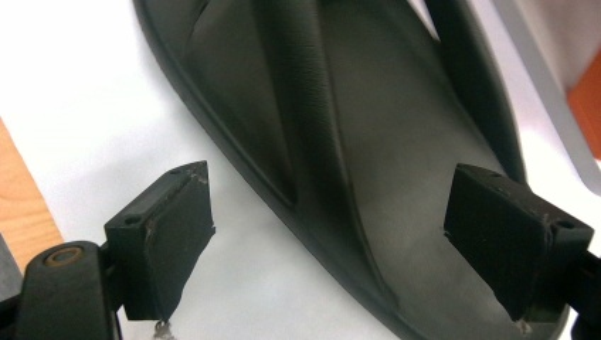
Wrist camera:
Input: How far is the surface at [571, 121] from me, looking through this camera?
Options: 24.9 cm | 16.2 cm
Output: 16.2 cm
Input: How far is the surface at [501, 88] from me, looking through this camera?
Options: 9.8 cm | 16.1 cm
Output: 16.1 cm
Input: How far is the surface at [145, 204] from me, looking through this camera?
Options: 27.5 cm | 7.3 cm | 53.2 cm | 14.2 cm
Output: 7.3 cm
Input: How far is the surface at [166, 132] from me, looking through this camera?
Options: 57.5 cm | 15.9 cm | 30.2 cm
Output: 15.9 cm
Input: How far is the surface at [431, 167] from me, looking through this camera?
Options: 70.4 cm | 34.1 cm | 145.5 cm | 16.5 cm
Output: 16.5 cm
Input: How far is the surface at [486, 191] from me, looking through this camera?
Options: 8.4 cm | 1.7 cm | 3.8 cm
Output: 8.4 cm
